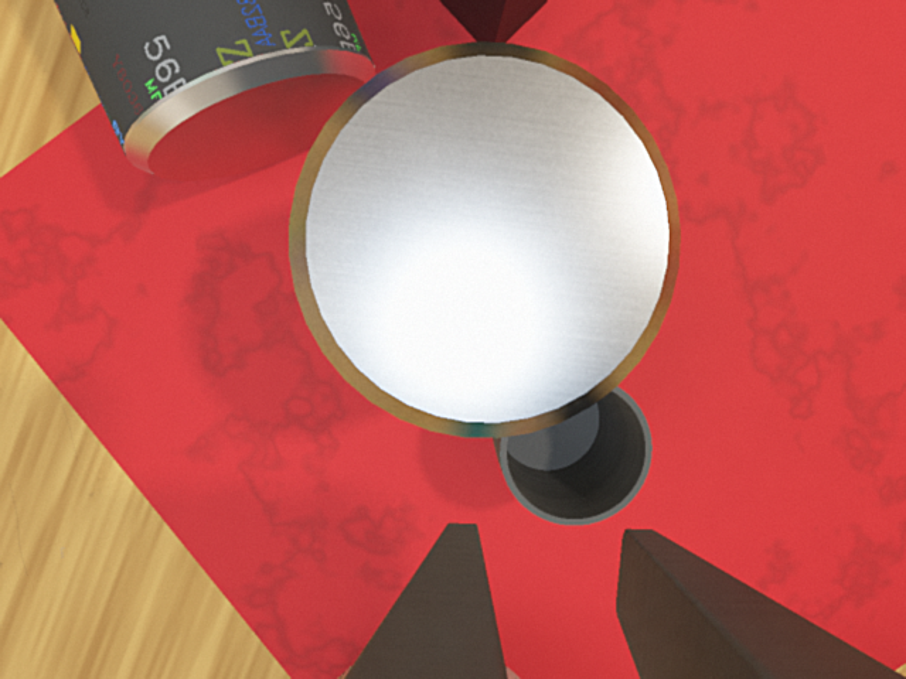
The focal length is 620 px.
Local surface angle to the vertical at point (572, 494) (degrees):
2
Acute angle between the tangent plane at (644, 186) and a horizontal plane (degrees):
0
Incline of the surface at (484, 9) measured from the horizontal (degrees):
90
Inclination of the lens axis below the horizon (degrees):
85
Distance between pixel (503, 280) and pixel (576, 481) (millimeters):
117
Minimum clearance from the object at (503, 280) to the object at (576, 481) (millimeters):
4
